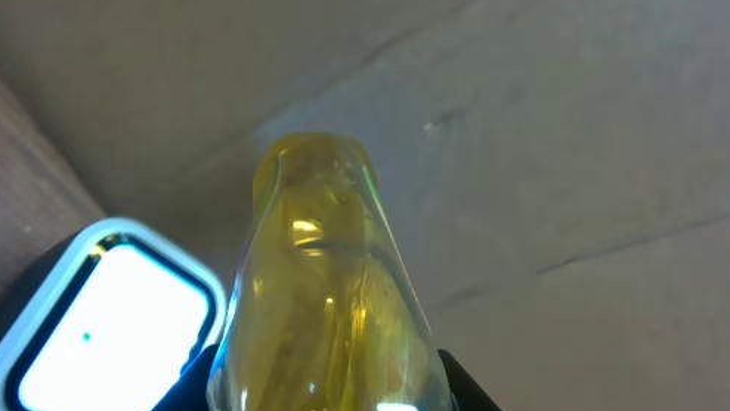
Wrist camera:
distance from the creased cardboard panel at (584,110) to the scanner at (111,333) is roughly 0.24 m
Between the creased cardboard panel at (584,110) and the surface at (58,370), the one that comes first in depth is the surface at (58,370).
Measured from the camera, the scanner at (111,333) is 0.20 m away.
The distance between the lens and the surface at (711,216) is 0.23 m.
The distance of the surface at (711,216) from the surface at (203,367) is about 0.24 m.
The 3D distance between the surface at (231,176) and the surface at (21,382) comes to 0.15 m.
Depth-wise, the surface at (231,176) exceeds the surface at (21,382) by 0.11 m.
